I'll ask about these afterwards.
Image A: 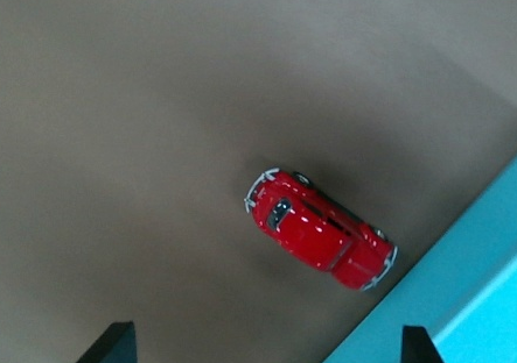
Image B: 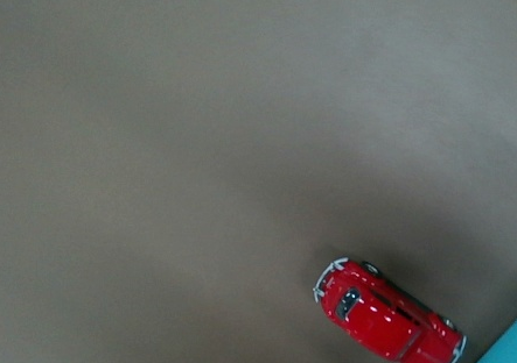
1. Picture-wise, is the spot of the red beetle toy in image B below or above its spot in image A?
Below
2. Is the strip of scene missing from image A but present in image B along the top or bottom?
Top
